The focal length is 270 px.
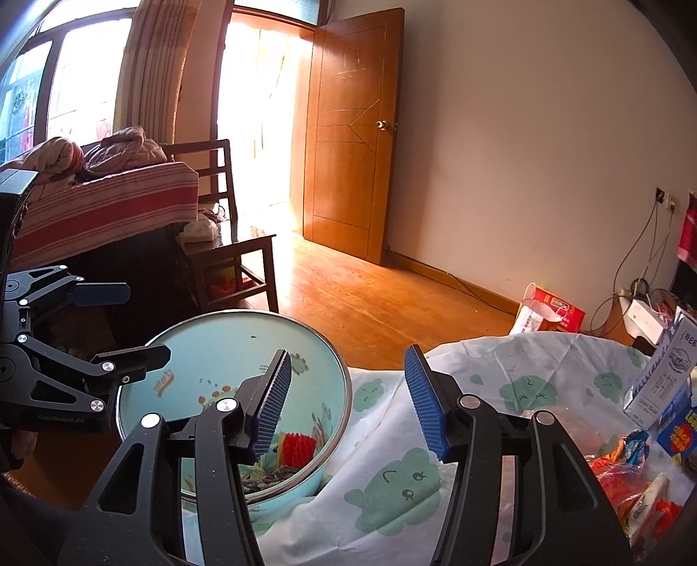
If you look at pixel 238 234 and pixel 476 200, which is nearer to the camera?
pixel 238 234

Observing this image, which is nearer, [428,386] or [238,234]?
[428,386]

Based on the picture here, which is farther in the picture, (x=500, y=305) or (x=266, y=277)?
(x=500, y=305)

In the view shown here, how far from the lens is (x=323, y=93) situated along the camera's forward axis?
5.577 ft

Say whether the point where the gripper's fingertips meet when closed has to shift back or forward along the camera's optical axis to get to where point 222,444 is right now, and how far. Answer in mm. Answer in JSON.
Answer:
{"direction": "back", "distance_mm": 71}

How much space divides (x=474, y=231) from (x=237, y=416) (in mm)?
1713

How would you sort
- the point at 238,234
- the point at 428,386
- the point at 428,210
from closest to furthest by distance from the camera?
the point at 428,386 → the point at 238,234 → the point at 428,210

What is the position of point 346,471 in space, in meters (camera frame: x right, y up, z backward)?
(0.001, -0.120, -0.143)

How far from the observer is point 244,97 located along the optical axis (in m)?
2.580

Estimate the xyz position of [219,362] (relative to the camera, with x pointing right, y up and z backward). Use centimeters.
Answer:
(-16.5, -10.1, -31.9)

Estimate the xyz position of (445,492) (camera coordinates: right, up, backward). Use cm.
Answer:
(6.3, -13.1, -12.4)

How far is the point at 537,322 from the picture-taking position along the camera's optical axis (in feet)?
3.347

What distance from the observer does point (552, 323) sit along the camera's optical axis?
1.002 meters

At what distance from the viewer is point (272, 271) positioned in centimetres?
115.4

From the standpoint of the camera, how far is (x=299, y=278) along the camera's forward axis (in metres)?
1.743

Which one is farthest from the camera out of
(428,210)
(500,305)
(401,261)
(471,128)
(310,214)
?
(310,214)

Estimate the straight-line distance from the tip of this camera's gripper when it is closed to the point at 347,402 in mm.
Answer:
98

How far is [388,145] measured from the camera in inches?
61.47

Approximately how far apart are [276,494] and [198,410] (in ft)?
0.803

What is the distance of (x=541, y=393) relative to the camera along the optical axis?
190 mm

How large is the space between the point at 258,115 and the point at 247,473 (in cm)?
375.8

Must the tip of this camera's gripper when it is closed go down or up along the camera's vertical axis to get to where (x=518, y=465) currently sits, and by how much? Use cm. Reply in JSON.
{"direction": "down", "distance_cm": 2.0}

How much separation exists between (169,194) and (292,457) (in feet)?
2.545

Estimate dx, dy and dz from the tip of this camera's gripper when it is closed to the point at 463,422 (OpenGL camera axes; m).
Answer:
(0.036, -0.006, 0.059)

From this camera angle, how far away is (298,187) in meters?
2.251

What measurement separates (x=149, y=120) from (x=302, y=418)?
1.604 m

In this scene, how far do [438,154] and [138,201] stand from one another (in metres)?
1.605
